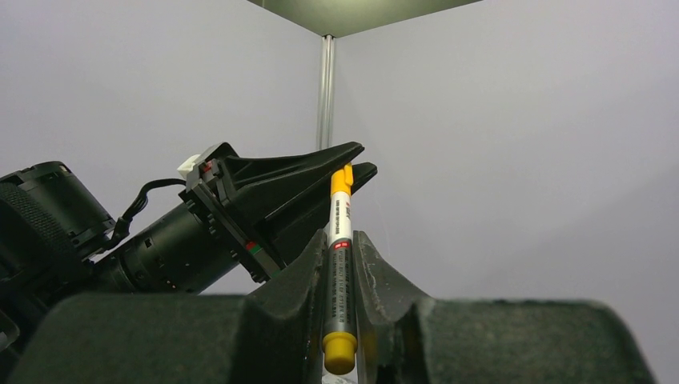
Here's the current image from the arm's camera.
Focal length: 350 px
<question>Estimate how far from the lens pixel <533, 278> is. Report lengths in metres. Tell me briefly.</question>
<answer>Pixel <533, 278> is at a depth of 0.652 m.</answer>
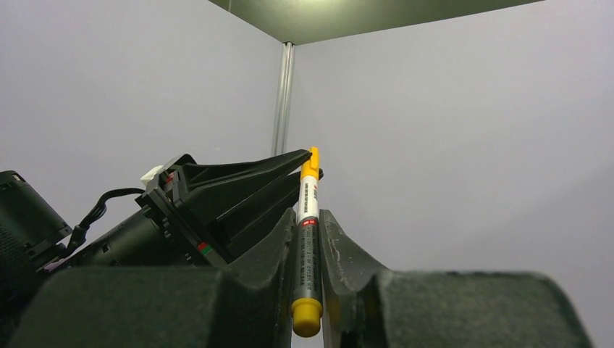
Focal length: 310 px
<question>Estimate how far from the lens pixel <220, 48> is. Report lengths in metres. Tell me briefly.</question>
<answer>Pixel <220, 48> is at a depth of 0.761 m.</answer>
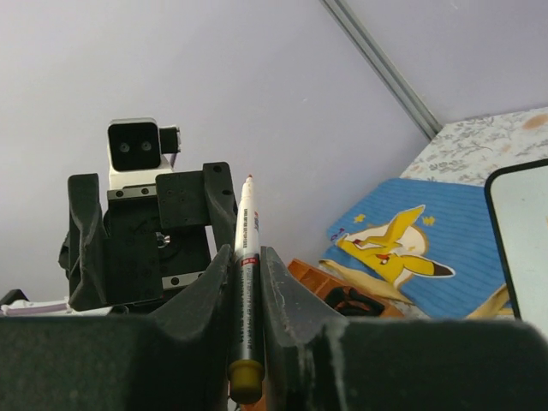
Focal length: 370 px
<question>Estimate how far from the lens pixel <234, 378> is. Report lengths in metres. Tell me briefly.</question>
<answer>Pixel <234, 378> is at a depth of 0.091 m.</answer>
